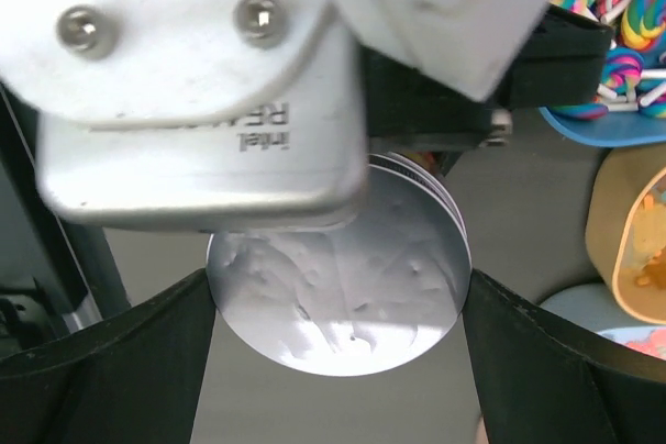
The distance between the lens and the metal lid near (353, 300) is 5.5 in.
